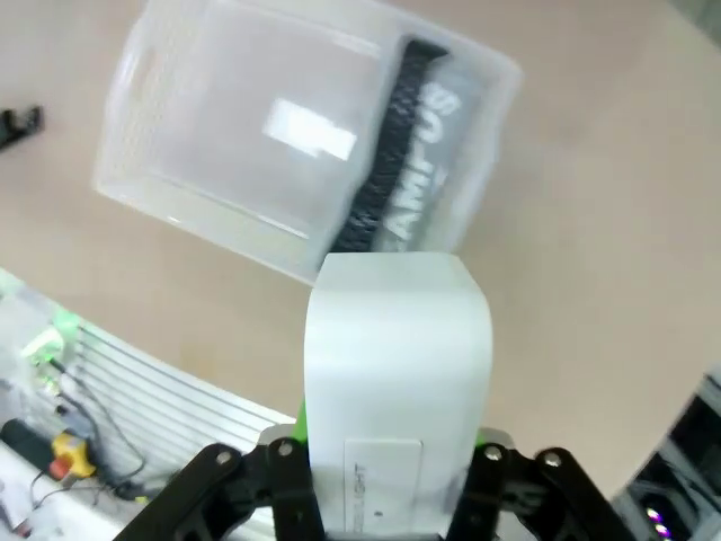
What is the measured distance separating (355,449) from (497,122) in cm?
31.5

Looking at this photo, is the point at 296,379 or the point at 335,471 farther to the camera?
the point at 296,379

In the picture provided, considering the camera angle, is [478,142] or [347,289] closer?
[347,289]

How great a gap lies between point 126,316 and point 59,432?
1.702ft

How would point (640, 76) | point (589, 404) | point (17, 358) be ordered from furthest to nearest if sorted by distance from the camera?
point (17, 358) → point (589, 404) → point (640, 76)

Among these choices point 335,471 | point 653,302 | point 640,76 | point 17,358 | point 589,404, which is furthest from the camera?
point 17,358

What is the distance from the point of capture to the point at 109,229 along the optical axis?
382 millimetres

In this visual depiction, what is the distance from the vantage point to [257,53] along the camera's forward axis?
323 millimetres

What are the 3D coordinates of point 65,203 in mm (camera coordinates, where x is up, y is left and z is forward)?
(86, 339, 377)

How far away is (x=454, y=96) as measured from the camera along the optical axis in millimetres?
323

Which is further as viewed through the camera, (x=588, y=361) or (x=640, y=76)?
(x=588, y=361)

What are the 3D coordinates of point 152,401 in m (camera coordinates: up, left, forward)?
(-0.210, 0.355, 0.612)

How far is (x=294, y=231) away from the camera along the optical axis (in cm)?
37.0

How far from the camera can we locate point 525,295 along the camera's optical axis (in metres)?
0.370

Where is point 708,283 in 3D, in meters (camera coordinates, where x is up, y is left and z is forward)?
(-0.006, -0.399, 0.349)

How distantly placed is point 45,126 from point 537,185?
0.536 metres

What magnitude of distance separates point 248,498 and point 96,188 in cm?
40.6

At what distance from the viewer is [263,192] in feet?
1.183

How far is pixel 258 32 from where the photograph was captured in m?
0.317

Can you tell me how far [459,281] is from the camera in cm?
10.7

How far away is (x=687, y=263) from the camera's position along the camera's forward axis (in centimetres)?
34.5

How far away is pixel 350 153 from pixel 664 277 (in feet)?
1.145

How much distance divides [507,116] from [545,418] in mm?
322
